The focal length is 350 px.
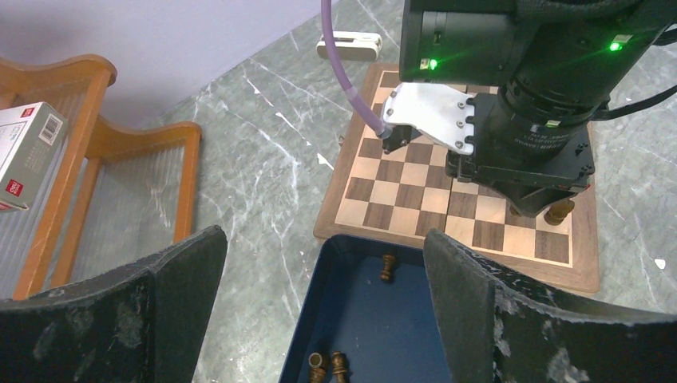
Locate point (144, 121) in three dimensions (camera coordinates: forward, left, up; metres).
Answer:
(0.592, 0.335, 0.125)

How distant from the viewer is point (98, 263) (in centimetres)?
46.3

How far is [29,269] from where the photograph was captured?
0.28 metres

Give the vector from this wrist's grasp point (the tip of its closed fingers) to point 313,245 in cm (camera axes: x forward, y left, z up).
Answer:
(26.9, 2.3, -4.5)

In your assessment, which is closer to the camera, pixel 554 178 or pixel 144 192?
pixel 554 178

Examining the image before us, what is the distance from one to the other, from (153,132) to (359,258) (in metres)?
0.37

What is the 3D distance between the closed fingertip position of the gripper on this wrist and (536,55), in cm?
15.1

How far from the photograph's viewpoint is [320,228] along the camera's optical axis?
0.40 metres

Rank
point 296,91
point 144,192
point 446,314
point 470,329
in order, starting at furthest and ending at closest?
point 296,91
point 144,192
point 446,314
point 470,329

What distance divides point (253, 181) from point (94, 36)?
0.30 m

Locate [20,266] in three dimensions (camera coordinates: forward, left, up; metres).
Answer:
(0.300, 0.280, -0.065)

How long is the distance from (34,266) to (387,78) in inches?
17.75

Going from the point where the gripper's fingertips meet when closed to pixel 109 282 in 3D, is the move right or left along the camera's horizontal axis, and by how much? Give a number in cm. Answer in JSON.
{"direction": "left", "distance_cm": 5.1}

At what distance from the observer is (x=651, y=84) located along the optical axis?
0.44 meters

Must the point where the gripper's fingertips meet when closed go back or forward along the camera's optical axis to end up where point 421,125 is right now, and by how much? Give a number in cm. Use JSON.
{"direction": "forward", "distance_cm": 10.7}

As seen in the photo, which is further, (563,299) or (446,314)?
(446,314)

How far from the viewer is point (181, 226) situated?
0.44 m

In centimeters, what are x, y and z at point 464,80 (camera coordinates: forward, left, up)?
(19.2, -7.1, 6.3)

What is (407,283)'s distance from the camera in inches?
14.60

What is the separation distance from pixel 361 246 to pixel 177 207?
0.912 feet

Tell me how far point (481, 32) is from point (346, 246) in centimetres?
26.3

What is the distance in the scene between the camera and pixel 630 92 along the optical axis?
1.434 feet

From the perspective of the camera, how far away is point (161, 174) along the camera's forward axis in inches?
20.51

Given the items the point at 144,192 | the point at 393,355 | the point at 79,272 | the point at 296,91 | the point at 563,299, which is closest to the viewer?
the point at 563,299

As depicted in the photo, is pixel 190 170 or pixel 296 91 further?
pixel 296 91

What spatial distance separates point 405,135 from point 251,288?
0.26m

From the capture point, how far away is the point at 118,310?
0.08 meters
